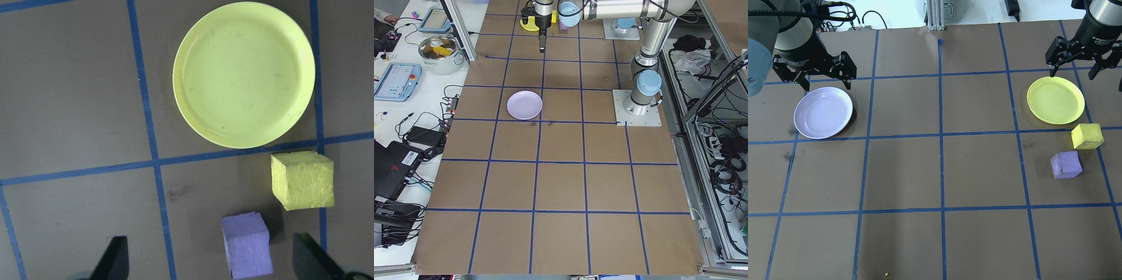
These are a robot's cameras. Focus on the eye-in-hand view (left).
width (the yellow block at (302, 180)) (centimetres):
8.3
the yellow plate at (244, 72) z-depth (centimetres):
36.6
